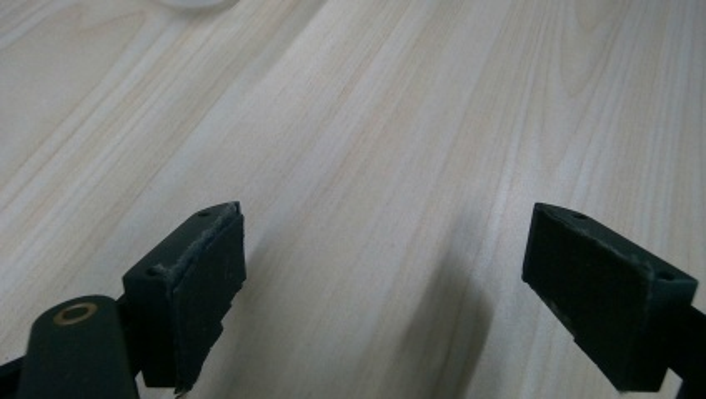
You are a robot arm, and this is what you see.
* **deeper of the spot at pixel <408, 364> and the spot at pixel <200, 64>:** The spot at pixel <200, 64>
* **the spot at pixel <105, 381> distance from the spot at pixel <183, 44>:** 12.7 centimeters
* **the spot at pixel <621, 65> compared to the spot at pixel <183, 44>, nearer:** The spot at pixel <183, 44>
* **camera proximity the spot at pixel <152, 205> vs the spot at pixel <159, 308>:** The spot at pixel <159, 308>
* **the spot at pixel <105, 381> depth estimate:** 4.6 centimeters
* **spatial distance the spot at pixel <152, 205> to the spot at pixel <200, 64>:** 5.7 centimeters
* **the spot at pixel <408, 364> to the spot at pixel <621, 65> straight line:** 16.1 centimeters
